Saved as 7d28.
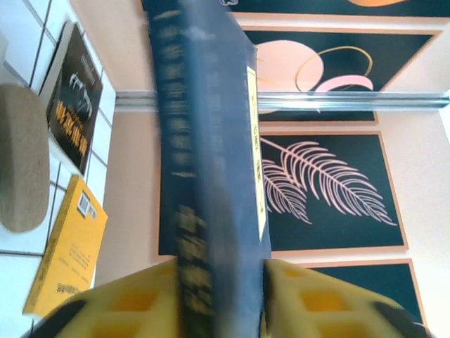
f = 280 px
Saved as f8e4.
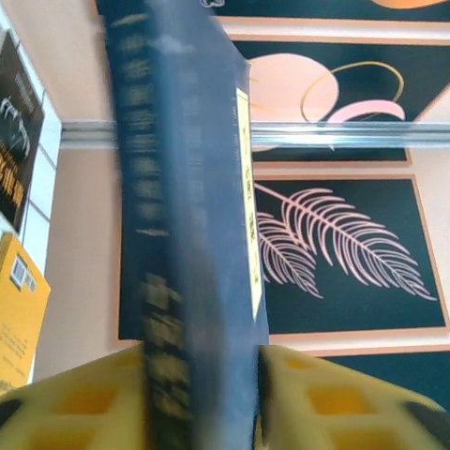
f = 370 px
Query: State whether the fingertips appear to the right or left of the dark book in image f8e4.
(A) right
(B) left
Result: A
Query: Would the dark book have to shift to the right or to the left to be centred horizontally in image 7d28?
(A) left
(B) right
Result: B
